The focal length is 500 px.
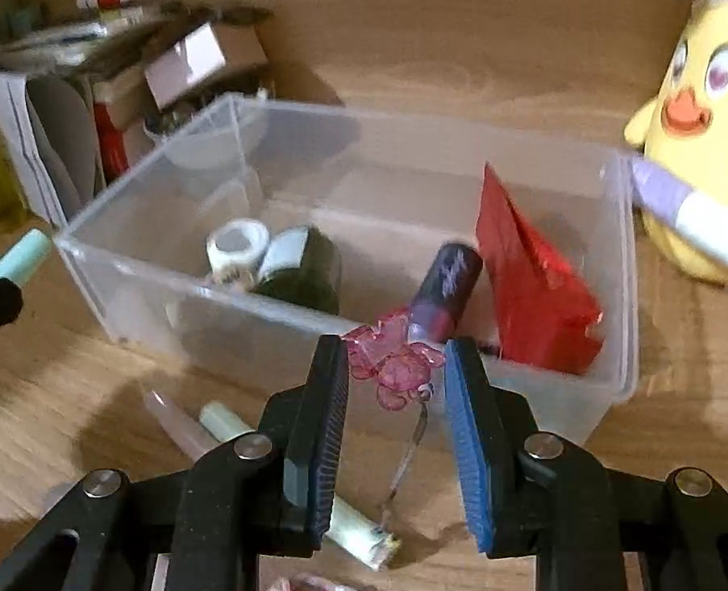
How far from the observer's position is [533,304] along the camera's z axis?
208 millimetres

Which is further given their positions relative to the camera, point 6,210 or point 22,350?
point 6,210

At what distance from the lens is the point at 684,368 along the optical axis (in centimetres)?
22.4

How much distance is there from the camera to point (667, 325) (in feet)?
0.804

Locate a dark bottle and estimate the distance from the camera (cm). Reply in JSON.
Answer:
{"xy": [300, 272], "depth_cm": 21.7}

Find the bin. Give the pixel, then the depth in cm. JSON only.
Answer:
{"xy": [626, 260], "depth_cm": 18.2}

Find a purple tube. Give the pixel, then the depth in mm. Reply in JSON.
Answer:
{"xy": [445, 288], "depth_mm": 242}

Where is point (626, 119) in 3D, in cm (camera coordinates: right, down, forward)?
(20.3, -13.2, 33.0)

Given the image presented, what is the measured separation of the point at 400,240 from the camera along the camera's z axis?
314 mm

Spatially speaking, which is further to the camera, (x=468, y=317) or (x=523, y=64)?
(x=523, y=64)

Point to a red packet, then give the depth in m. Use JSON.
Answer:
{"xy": [530, 276], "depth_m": 0.212}

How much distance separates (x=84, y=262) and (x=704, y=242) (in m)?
0.297

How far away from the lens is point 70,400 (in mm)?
241

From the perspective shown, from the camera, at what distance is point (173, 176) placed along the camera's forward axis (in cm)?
28.1

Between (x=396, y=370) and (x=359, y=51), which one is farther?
(x=359, y=51)

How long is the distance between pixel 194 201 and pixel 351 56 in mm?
172

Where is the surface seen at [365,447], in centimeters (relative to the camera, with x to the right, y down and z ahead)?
(0.0, 6.9, 21.8)

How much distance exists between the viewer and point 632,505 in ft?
0.218

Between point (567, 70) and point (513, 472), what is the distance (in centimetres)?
33.7

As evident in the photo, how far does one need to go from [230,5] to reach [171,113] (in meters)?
0.106

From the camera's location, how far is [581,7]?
28.2cm

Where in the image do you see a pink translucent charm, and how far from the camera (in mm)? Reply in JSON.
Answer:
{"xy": [397, 360], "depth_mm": 123}

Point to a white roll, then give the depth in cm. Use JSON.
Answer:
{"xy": [237, 247], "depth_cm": 28.4}
